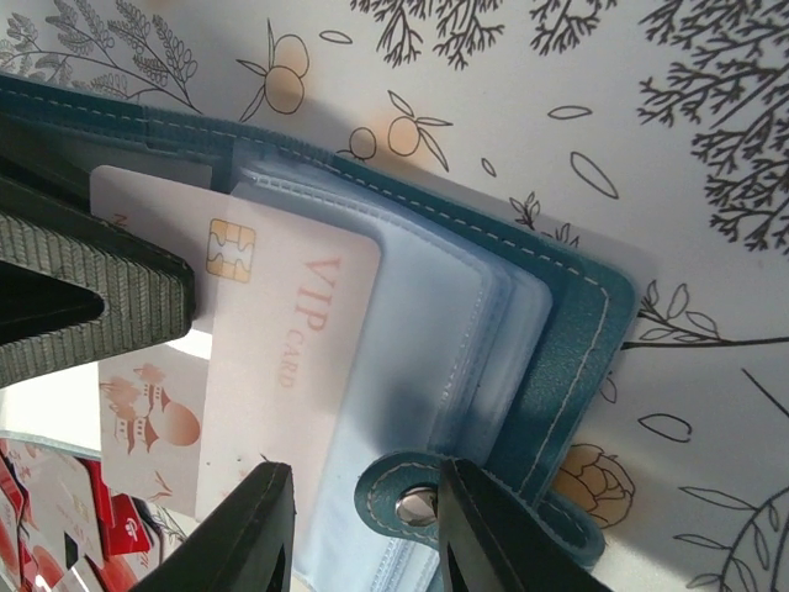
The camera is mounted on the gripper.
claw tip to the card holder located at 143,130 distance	8.6 centimeters
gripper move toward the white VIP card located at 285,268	left: 1.7 centimeters, up: 3.5 centimeters and forward: 2.0 centimeters
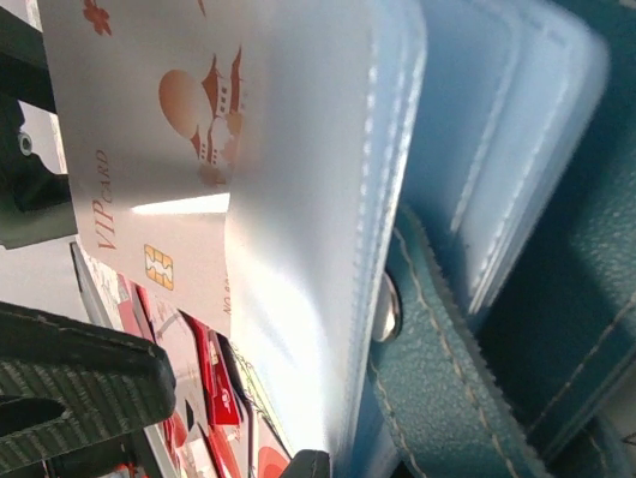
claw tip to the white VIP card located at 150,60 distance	8.6 centimeters
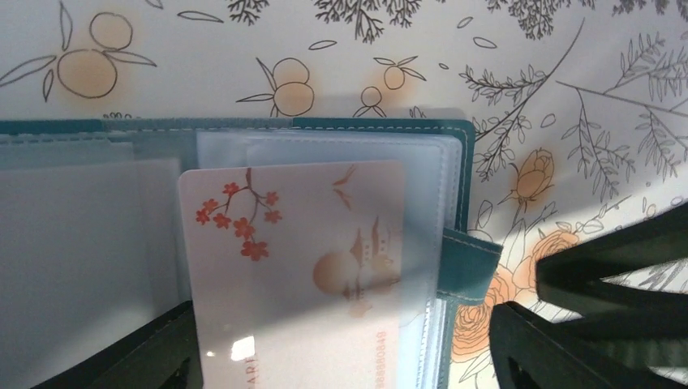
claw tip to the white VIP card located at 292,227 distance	3.2 centimeters
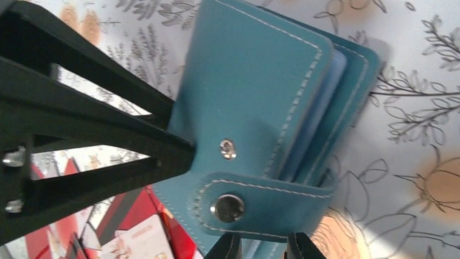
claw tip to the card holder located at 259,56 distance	6.4 centimeters
